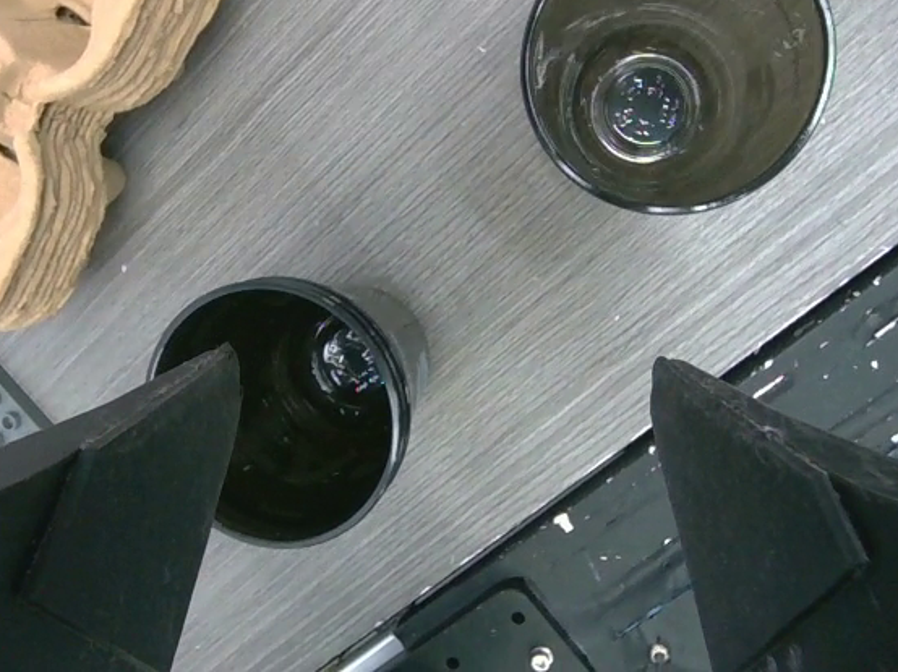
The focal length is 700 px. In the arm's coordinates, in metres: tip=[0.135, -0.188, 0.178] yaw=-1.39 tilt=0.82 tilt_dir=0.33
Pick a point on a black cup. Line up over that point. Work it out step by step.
Black cup: pixel (328, 347)
Where the gripper would land: (509, 305)
Error right in the image ~ -0.081 m
Error up in the image ~ -0.019 m
Image right, in the arm's axes = (cos(yaw), sin(yaw)) = (cos(-1.39), sin(-1.39)) = (0.180, -0.984)
Image up, in the arm's axes = (-sin(yaw), cos(yaw)) = (0.984, 0.180)
Move = error right * image right + error up * image up = -0.081 * (0.180, -0.984) + (-0.019) * (0.984, 0.180) = (-0.033, 0.076) m
Target = tip + move = (0.135, -0.188) + (-0.033, 0.076) = (0.102, -0.112) m
Distance to move = sqrt((-0.033)**2 + 0.076**2) = 0.083 m
Lined up to begin with (within 0.02 m)? 0.083 >= 0.02, so no
